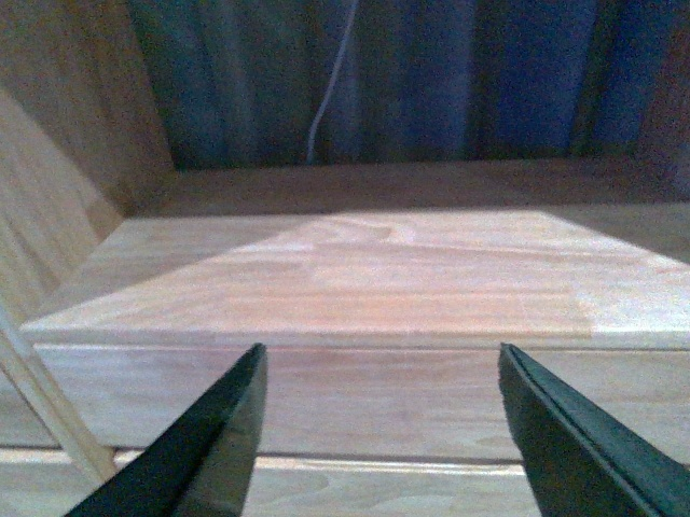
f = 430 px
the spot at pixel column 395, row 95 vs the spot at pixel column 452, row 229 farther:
The spot at pixel column 395, row 95.
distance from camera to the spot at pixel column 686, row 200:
42.3 cm.
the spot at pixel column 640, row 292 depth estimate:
30.9 cm.
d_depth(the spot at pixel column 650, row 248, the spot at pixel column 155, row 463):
29.3 cm.
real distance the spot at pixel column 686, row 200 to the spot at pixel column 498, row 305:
27.3 cm.
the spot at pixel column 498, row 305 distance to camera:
30.7 cm.
